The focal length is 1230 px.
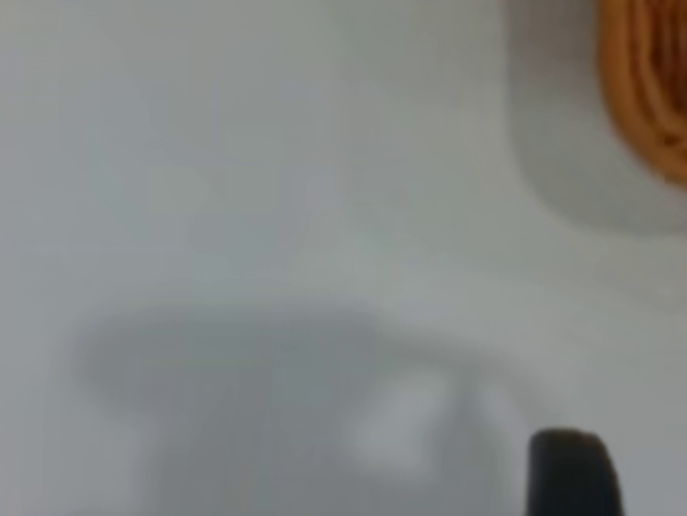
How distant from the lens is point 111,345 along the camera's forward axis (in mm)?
411

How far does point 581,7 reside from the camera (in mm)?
423

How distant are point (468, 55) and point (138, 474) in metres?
0.178

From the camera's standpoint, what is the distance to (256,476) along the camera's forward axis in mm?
408

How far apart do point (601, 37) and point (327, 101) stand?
0.382 feet

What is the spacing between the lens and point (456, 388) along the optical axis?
0.411 metres

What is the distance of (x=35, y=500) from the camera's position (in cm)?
40.6

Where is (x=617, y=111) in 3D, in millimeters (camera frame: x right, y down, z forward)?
(74, -39, 328)

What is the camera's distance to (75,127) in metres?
0.417

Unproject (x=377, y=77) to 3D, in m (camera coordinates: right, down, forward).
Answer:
(0.012, -0.062, 0.421)

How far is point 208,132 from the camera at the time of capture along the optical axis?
0.418m

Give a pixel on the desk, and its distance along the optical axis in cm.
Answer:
(67,142), 41.7 cm

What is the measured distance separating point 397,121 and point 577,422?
0.118 metres

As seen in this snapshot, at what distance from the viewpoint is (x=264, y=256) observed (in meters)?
0.414

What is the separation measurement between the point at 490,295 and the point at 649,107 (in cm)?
11.0
